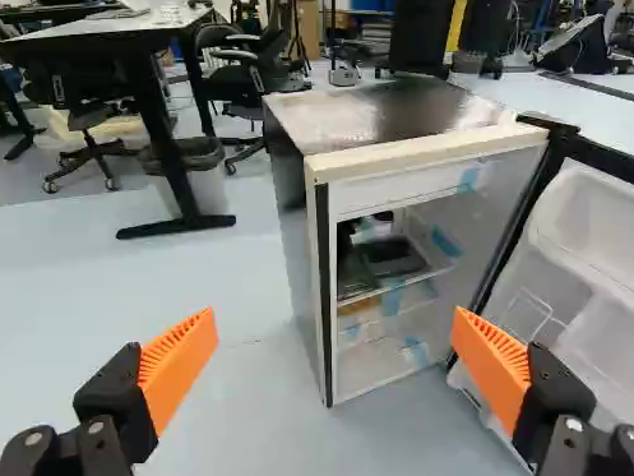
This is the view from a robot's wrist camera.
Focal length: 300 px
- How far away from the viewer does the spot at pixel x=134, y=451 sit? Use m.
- 0.114 m
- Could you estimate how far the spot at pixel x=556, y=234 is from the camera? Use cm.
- 52.5 cm
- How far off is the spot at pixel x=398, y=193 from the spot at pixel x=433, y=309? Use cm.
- 52.2 cm
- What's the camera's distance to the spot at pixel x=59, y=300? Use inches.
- 50.2 in
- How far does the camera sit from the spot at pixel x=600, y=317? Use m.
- 0.475 m
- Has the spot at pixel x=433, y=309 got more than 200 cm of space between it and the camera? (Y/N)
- N
